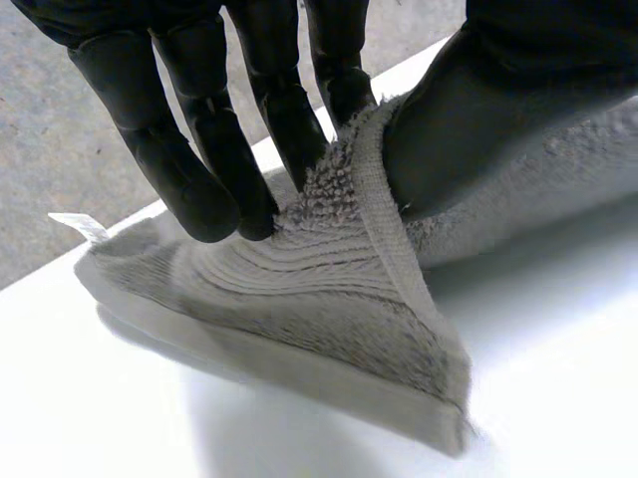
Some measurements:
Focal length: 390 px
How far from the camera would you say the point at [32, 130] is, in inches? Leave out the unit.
19.9
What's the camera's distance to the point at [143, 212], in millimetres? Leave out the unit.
584
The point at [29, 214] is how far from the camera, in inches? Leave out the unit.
20.7
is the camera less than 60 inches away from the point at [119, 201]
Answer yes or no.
Yes.
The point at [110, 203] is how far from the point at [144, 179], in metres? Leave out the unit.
0.060
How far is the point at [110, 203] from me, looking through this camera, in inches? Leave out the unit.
22.7
